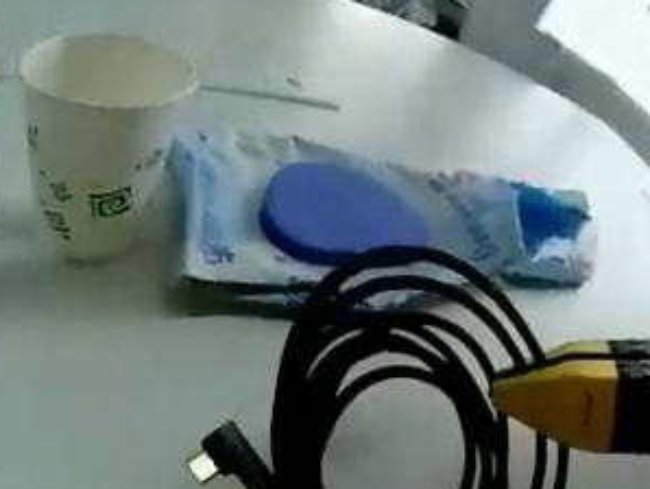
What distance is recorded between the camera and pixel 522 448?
196mm

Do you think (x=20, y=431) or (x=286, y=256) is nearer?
(x=20, y=431)

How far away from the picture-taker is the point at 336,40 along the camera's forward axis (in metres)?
0.52

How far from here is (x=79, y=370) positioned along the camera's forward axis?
0.512ft

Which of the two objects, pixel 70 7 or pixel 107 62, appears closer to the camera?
pixel 107 62

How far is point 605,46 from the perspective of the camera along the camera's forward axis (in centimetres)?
201.5

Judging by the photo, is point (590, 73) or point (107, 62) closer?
point (107, 62)

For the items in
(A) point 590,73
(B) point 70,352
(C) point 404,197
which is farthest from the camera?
(A) point 590,73

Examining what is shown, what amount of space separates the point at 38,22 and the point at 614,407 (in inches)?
20.17

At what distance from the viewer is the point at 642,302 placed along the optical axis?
36.7 cm

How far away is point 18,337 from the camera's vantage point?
0.507ft

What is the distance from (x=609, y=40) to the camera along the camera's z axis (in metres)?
1.98

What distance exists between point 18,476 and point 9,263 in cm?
9.9

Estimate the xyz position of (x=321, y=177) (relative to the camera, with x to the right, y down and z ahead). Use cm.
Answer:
(-0.2, -3.8, 26.2)

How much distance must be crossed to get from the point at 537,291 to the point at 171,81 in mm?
273

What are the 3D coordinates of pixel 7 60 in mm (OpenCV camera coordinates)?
(-258, -157, 291)

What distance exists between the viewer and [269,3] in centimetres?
56.3

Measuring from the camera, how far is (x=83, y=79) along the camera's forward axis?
17.4cm

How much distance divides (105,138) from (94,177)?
0.02 m

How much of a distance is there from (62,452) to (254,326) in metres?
0.10

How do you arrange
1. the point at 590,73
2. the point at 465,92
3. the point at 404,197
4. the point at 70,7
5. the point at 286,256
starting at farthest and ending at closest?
the point at 590,73 → the point at 465,92 → the point at 70,7 → the point at 404,197 → the point at 286,256

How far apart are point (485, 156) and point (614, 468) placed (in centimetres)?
30.3

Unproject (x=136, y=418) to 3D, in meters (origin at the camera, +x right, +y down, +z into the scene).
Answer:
(-0.070, 0.063, 0.152)
